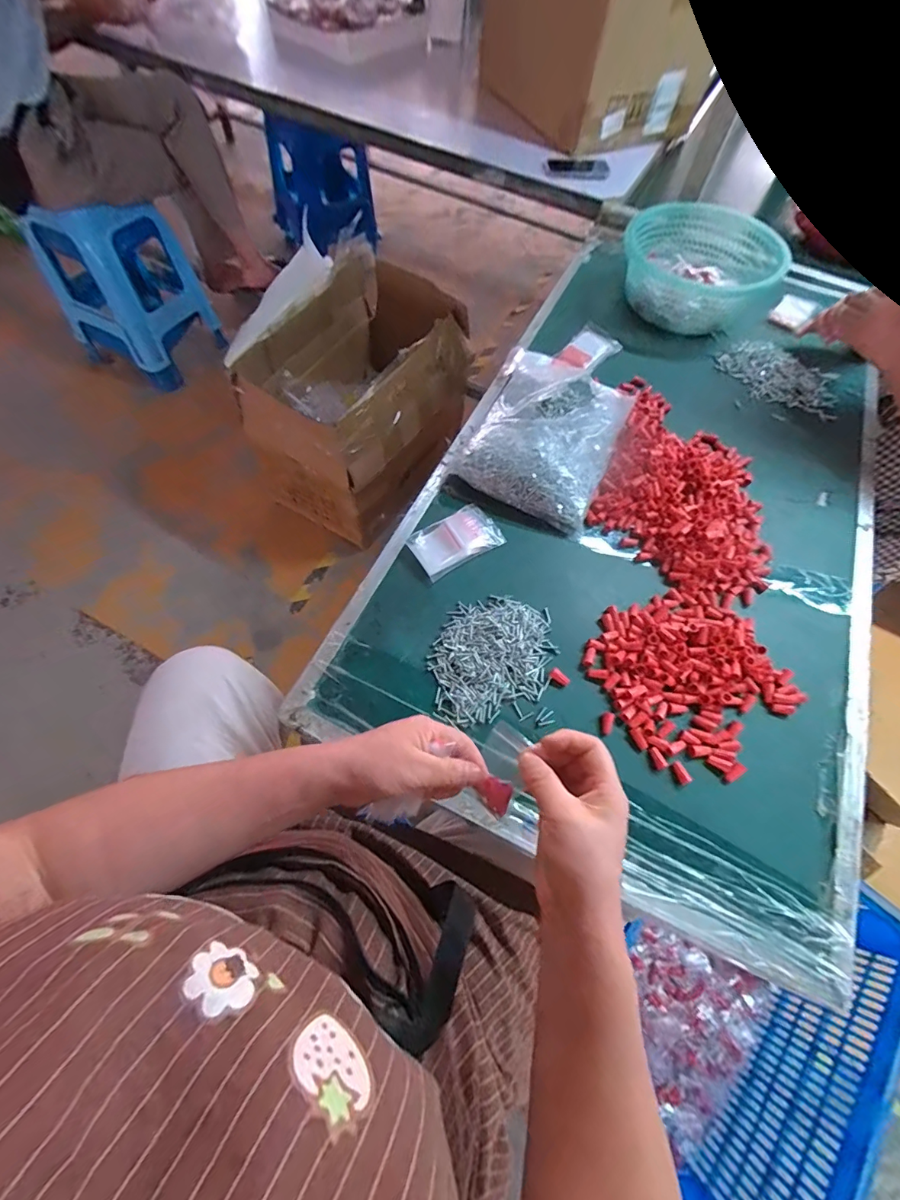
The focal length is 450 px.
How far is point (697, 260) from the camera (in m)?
0.790
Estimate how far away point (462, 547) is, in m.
0.590
